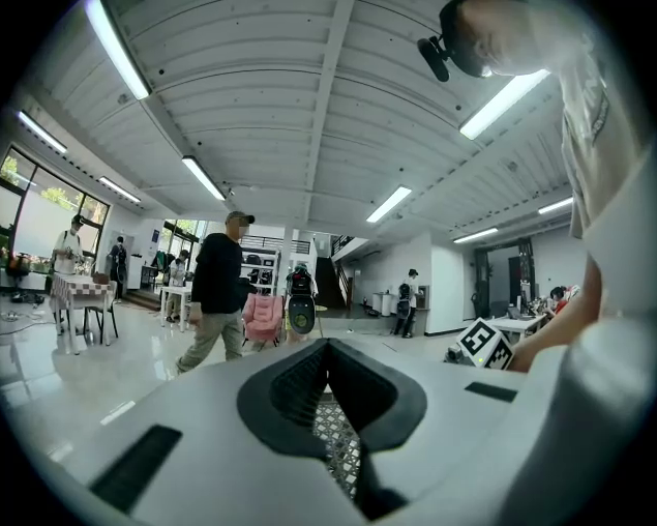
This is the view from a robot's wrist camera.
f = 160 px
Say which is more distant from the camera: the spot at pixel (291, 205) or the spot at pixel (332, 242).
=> The spot at pixel (332, 242).
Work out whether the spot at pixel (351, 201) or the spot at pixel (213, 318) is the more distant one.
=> The spot at pixel (351, 201).
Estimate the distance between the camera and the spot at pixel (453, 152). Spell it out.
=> Five feet.
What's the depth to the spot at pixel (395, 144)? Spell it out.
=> Five feet.
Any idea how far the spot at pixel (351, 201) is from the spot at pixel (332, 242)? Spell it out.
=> Eleven feet.
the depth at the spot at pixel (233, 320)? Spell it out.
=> Four feet.
